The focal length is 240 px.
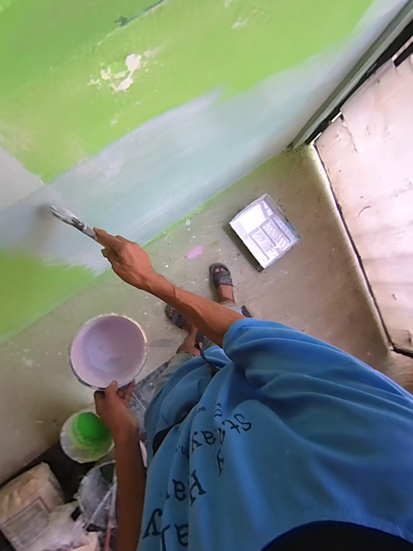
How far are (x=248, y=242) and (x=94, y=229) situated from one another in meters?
1.043

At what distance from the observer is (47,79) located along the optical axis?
0.909 ft

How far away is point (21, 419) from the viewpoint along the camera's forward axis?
1.327 metres

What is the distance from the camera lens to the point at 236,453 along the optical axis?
23.0 cm

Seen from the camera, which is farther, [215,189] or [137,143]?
[215,189]

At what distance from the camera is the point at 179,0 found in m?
0.290

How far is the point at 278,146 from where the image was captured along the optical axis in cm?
137.4

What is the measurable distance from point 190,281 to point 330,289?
860 mm

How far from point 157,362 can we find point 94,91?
130.7cm

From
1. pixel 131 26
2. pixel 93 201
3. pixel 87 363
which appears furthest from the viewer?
pixel 87 363

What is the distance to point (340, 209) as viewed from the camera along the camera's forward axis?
1.474m

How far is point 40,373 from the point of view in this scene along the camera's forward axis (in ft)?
4.372

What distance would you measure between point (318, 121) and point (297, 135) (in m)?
0.118

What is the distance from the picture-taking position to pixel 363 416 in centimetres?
18.6

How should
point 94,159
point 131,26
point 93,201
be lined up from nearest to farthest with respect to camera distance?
1. point 131,26
2. point 94,159
3. point 93,201

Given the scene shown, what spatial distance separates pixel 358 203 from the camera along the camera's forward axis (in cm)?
129.9

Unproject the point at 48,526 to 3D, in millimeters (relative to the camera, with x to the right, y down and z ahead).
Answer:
(-777, 1234, 1194)

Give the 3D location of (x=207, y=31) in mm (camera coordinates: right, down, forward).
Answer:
(1, -356, 355)

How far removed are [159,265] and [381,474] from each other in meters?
1.298

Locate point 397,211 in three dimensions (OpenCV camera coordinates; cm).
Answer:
(86.6, -28.9, 110.4)

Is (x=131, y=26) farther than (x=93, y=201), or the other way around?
(x=93, y=201)

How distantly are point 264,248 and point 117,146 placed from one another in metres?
1.100
